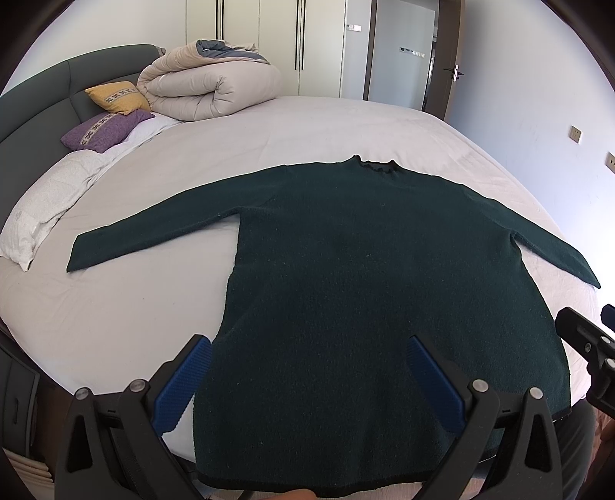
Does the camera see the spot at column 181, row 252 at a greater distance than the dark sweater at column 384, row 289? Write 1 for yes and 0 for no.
1
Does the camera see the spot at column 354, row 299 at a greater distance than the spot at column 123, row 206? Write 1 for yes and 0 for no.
0
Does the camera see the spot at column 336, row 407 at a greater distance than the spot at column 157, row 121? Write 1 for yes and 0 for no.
0
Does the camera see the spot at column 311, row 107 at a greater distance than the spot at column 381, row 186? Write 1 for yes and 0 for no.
1
